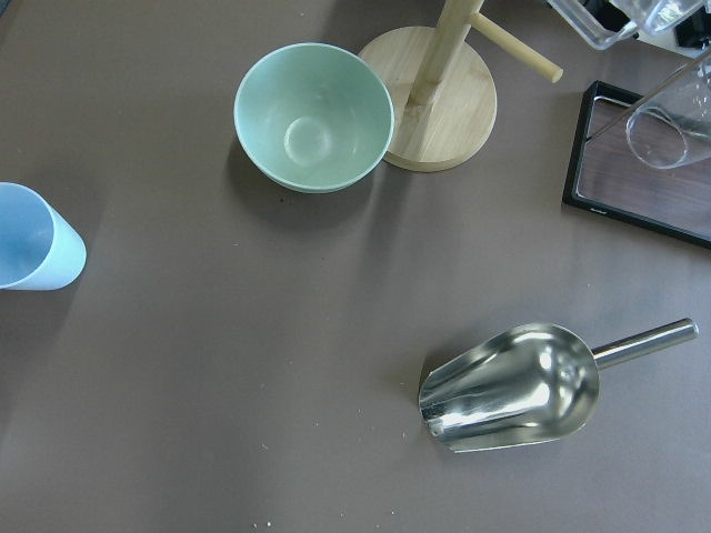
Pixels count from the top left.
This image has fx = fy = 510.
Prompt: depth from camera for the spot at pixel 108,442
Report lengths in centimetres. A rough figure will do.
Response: about 42 centimetres

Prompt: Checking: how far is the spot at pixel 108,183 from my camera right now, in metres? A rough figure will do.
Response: about 0.46 metres

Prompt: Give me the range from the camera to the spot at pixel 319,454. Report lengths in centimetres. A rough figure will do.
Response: about 43 centimetres

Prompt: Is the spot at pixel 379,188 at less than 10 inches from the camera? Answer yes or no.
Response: no

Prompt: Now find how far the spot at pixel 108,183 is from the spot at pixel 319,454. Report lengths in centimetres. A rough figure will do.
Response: about 30 centimetres

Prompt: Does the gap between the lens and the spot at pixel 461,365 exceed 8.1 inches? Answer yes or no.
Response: yes

